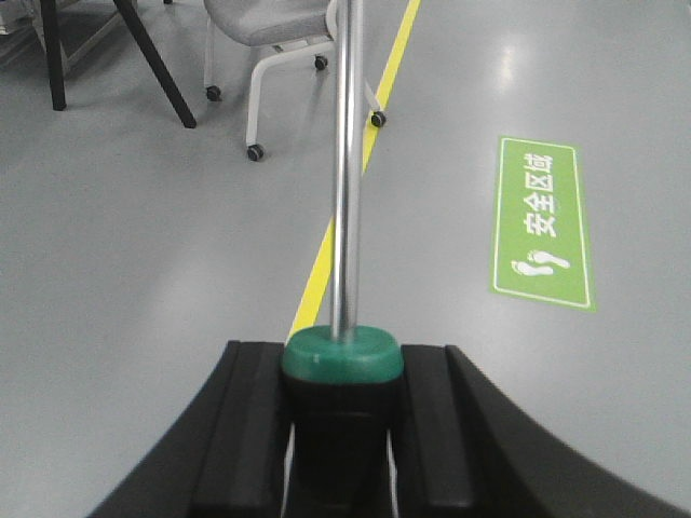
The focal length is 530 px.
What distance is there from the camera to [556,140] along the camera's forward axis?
6.698 feet

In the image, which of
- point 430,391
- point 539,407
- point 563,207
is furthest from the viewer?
point 563,207

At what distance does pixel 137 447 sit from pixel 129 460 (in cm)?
3.2

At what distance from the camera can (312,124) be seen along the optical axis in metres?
2.08

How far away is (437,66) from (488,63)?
237 mm

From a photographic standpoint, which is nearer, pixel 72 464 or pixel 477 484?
pixel 477 484

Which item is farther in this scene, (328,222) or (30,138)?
(30,138)

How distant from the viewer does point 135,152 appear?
6.379 feet

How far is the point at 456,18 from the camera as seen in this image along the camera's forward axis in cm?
276.3

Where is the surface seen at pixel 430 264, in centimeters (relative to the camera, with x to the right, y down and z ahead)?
(25.1, 7.5, 158.3)

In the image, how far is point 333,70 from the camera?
7.634 ft

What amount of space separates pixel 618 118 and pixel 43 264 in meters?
2.12

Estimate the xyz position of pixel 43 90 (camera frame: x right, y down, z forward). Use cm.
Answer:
(-123.8, -61.4, 222.5)

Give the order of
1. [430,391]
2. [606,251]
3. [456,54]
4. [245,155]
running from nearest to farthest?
1. [430,391]
2. [606,251]
3. [245,155]
4. [456,54]

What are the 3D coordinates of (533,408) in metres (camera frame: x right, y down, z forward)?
(0.444, 0.399, 1.273)

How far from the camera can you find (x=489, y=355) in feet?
4.51

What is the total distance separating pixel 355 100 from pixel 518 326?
1.43 m

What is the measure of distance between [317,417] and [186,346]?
4.445 ft

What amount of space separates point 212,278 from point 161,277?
144 mm

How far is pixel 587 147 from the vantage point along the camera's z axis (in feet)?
6.63

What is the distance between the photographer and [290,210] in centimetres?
173.9

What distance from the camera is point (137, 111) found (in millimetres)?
2128

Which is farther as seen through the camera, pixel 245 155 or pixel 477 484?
pixel 245 155
